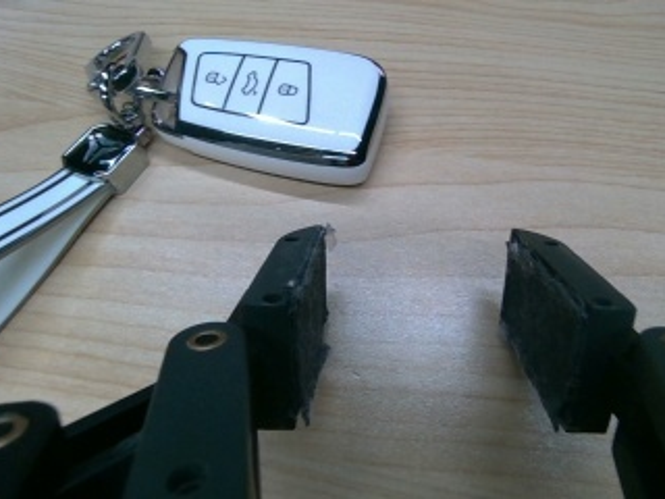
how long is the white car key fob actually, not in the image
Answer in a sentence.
The estimated length of the white car key fob is 0.066m.
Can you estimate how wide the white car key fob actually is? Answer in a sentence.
The physical width of the white car key fob comes out to 0.037m.
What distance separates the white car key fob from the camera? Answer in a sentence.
The camera sees the white car key fob at a depth of 0.122m.
